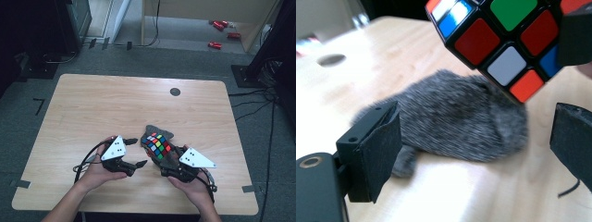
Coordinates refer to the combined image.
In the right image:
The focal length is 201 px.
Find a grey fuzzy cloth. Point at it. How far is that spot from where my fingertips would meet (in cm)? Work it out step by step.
Where the fingertips would meet: at (474, 122), depth ≈ 11.2 cm
Grey fuzzy cloth: at (459, 120), depth ≈ 19.4 cm
Ahead = object depth − fingertip depth = 19.4 − 11.2 = 8.2 cm
Right of the fingertips ≈ -0.6 cm
Down from the fingertips ≈ 0.3 cm
Straight-line distance = √(ahead² + right² + down²) = √(8.2² + (-0.6)² + 0.3²) = 8.2 cm
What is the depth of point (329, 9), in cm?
151.1
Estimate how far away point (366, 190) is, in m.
0.071
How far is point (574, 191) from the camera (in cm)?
17.1
